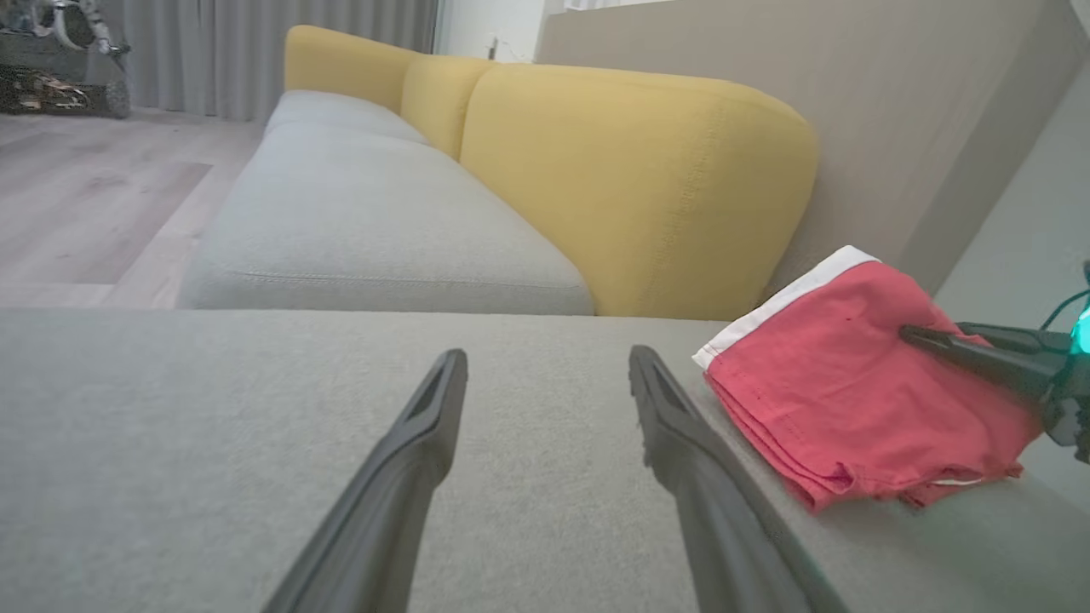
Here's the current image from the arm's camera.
What would you say the width of the garment at pixel column 835, row 383 is?
Around 14.6 cm
Of the yellow back cushion at pixel column 638, row 178 and the garment at pixel column 835, row 383, which one is farther from the camera?
The yellow back cushion
